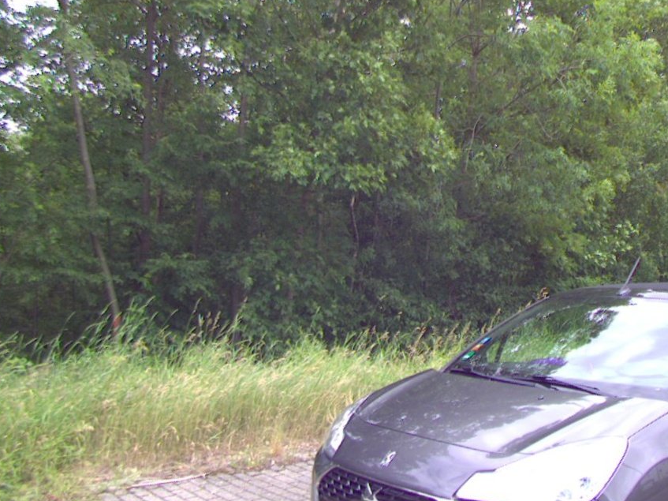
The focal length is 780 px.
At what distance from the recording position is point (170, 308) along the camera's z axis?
16.2 m

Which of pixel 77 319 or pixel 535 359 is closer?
pixel 535 359

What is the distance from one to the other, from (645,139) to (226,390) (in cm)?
1487

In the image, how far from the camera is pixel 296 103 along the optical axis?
47.0ft

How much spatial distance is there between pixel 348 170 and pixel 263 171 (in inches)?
64.1

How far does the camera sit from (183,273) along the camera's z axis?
41.8 feet

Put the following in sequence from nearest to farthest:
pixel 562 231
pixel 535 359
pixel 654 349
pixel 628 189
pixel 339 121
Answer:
pixel 535 359 < pixel 654 349 < pixel 339 121 < pixel 562 231 < pixel 628 189

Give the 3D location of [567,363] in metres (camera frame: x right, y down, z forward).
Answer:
(1.29, 0.60, 4.25)

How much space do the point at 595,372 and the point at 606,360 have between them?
0.17 meters

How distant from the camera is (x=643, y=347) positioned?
5.03 m

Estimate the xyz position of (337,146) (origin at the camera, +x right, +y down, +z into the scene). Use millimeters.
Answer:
(77, -1539, 12147)

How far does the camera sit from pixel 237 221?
14.3 m

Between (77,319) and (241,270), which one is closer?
(241,270)

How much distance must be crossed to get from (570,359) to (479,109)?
39.4 ft

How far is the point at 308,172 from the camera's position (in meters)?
12.3

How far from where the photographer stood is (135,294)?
43.0 ft

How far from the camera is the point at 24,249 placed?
11710mm

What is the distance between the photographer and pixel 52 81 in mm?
10550

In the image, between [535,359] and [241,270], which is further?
[241,270]

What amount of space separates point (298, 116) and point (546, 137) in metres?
5.56

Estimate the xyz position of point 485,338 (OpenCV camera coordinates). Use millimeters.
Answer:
(843, 465, 4285)

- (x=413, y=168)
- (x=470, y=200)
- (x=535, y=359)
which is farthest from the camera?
(x=470, y=200)

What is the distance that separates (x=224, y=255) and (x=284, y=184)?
83.1 inches
